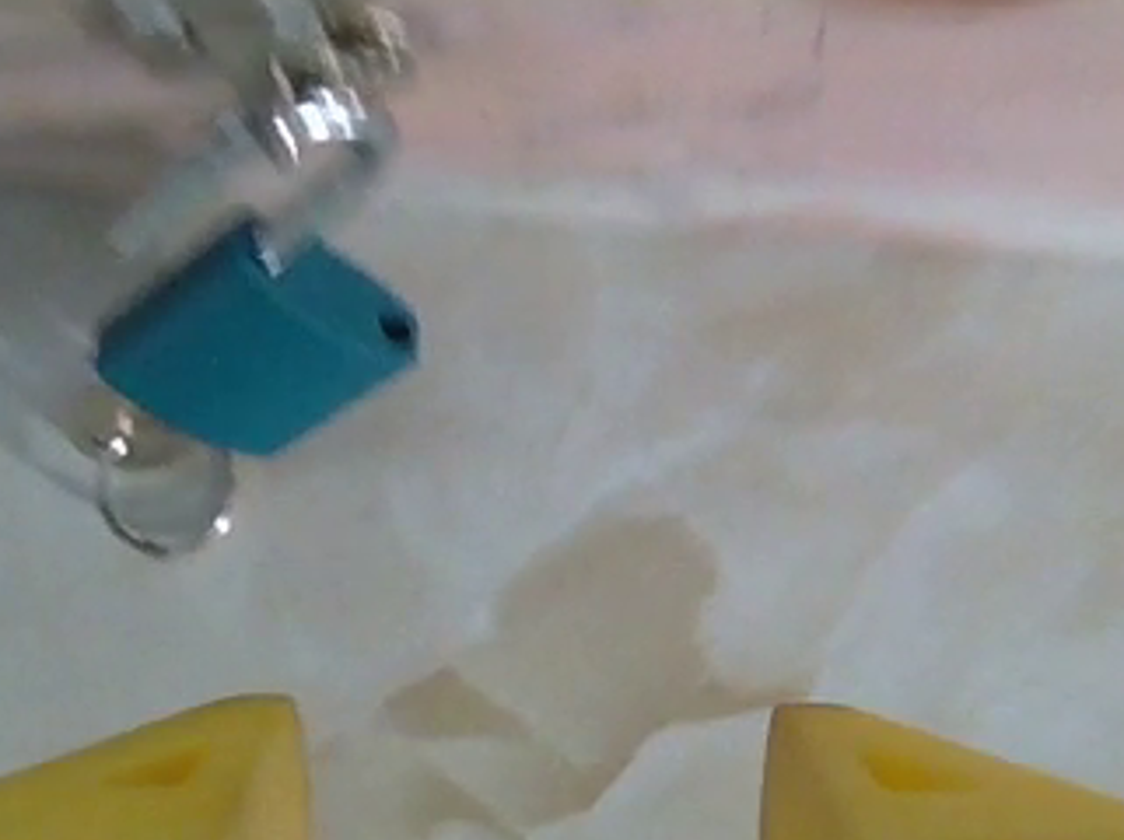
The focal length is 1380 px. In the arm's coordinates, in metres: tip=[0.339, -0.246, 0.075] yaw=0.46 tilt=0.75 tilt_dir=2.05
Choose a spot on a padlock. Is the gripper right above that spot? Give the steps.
Padlock: at (257, 337)
Where the gripper would land: (541, 741)
Offset right in the image ≈ -0.027 m
Offset up in the image ≈ 0.038 m
Image right, in the arm's axes = (cos(yaw), sin(yaw)) = (cos(0.46), sin(0.46)) = (0.896, 0.444)
Image up, in the arm's axes = (-sin(yaw), cos(yaw)) = (-0.444, 0.896)
Move = offset right × image right + offset up × image up = -0.027 × (0.896, 0.444) + 0.038 × (-0.444, 0.896) = (-0.041, 0.022) m
New position = tip + move = (0.339, -0.246) + (-0.041, 0.022) = (0.298, -0.224) m
Distance to move = √((-0.041)² + 0.022²) = 0.047 m
Lined up (within 0.02 m)? 0.047 ≥ 0.02, so no
